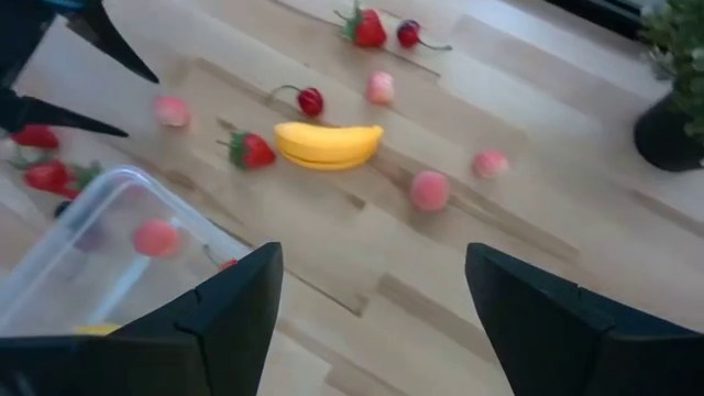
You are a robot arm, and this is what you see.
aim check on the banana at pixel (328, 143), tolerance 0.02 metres no
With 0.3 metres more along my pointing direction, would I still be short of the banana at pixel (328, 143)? no
